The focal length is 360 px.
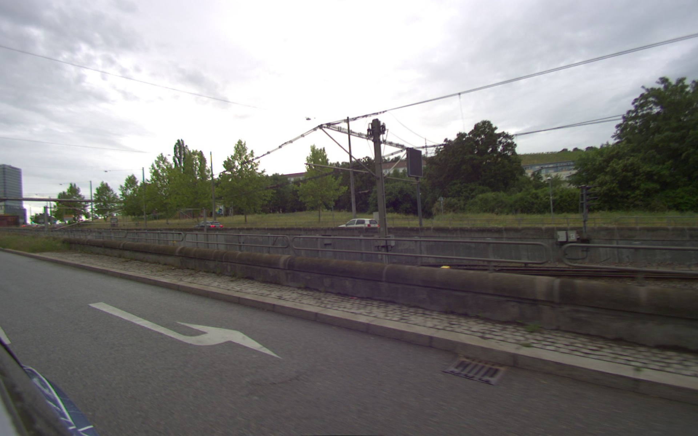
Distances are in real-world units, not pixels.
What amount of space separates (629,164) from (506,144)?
51.2ft

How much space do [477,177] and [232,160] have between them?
35888mm

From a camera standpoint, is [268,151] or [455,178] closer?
[268,151]

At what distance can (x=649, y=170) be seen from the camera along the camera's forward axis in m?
34.4

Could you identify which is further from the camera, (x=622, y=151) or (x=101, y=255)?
(x=622, y=151)

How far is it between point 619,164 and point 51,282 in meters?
44.8

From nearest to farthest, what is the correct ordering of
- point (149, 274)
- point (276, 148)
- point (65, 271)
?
point (149, 274), point (65, 271), point (276, 148)

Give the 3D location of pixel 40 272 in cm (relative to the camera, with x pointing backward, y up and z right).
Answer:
(-1132, -169, -945)

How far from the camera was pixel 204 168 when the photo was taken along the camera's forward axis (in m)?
64.7

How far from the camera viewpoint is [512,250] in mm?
19529

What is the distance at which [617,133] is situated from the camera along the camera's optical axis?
45837mm

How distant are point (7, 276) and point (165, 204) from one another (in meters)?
65.9

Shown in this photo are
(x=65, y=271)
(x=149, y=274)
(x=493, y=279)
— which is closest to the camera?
(x=149, y=274)

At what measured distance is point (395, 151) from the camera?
65.6 ft

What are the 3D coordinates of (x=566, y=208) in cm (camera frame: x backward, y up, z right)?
(-3812, 90, 2346)

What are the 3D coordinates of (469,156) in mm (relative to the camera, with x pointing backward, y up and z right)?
(-46577, 7498, 16165)

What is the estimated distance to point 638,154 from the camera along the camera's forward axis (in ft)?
118

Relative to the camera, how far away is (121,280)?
9.23 meters

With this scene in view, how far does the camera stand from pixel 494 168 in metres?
46.7

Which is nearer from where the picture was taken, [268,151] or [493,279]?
[493,279]

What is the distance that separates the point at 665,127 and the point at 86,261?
47.0m

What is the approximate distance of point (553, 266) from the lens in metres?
16.7

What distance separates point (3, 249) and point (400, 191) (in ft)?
152
